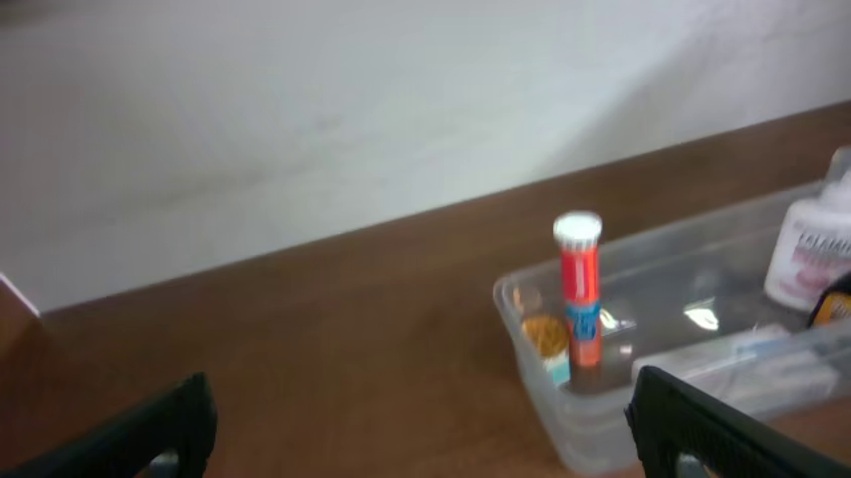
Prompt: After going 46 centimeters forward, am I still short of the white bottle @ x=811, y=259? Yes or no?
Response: No

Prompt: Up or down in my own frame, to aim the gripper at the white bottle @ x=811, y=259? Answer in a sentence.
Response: The gripper should go down.

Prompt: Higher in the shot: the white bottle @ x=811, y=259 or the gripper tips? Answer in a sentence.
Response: The white bottle @ x=811, y=259 is higher in the shot.

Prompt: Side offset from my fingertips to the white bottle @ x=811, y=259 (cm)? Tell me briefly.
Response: Roughly 31.9 centimeters right.

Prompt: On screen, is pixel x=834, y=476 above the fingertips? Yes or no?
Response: No.

